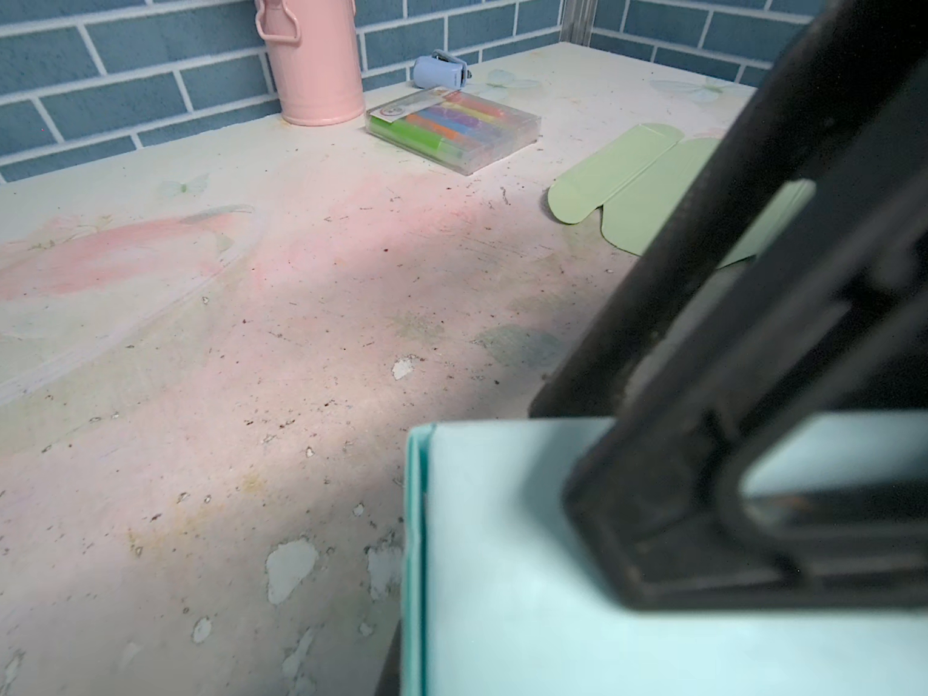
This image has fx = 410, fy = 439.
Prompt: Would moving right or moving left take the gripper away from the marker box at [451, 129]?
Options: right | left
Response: left

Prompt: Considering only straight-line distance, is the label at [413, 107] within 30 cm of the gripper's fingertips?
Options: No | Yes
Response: No

